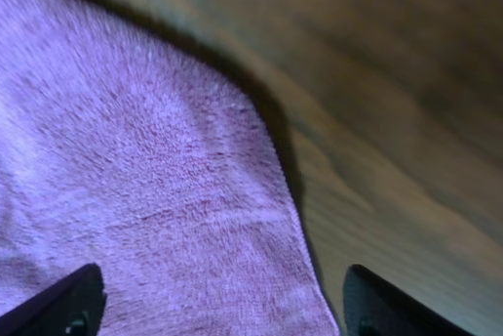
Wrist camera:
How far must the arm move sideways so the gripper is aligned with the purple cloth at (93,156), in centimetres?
Left by 6.6 cm
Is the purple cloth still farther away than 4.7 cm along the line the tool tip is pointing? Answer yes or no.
Yes
